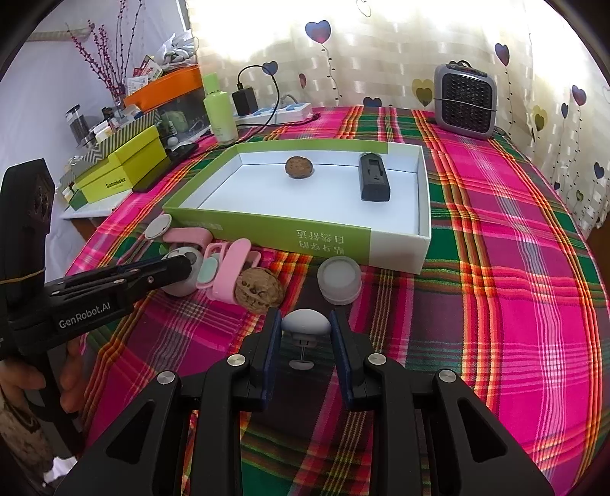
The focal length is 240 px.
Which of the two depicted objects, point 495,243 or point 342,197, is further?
point 342,197

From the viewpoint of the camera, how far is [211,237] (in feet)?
0.654

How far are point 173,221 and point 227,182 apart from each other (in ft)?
0.319

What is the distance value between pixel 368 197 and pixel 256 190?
0.410 ft

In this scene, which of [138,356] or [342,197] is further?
[342,197]

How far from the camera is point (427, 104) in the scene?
16.52 inches

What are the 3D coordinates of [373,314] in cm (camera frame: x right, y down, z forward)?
(4.3, 3.6, 13.7)

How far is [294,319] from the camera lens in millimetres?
110

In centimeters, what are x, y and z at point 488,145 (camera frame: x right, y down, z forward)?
(31.9, -18.9, 27.4)

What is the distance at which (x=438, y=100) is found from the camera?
0.287 metres

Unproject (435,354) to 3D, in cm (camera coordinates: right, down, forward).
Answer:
(7.6, 5.7, 11.1)

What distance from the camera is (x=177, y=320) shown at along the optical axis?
0.515 feet

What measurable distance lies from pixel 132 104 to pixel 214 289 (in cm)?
70.9

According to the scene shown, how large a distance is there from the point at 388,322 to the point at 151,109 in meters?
0.738

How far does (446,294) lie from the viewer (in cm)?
13.3

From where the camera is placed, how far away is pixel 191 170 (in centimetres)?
35.5

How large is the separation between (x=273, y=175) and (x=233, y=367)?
0.241 meters

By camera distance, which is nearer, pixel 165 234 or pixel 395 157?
pixel 165 234

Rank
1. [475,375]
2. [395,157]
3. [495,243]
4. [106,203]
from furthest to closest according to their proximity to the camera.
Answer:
[106,203] > [395,157] > [495,243] > [475,375]

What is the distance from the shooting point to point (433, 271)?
14.7 cm

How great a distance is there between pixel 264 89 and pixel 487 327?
702 millimetres

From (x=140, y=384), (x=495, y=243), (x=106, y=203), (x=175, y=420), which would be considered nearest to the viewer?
(x=175, y=420)

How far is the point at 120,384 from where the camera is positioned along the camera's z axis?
122 millimetres
